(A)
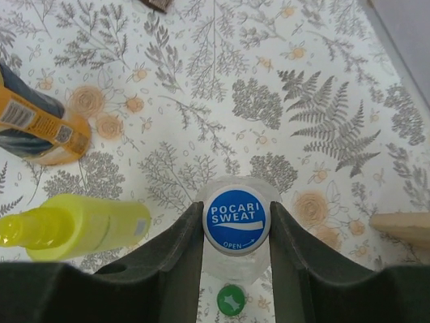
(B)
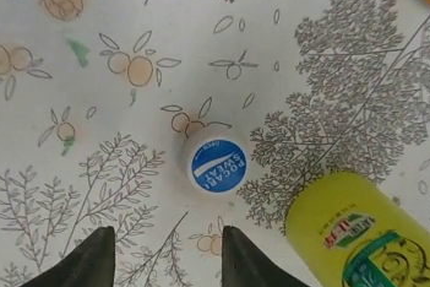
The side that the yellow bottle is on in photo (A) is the left.
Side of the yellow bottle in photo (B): right.
